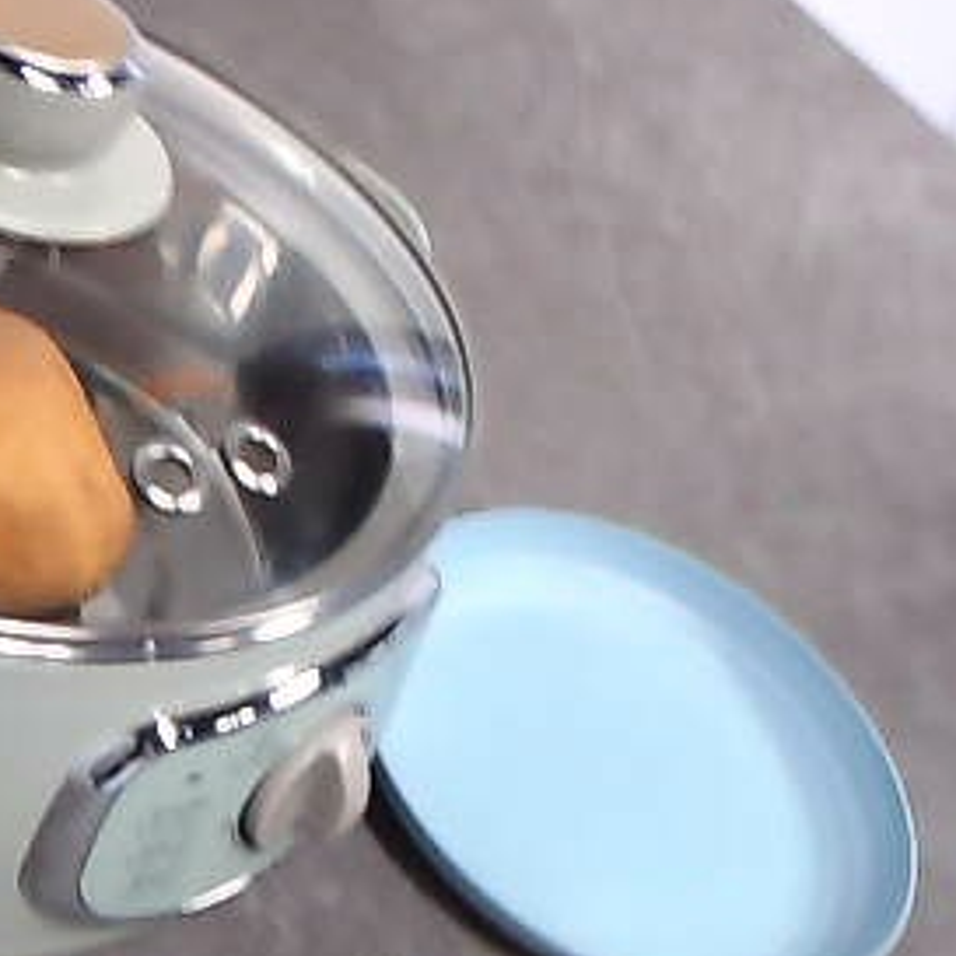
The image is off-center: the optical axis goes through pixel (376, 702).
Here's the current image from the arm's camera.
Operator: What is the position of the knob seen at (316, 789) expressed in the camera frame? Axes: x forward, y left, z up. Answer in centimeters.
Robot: (35.0, 1.3, -1.9)
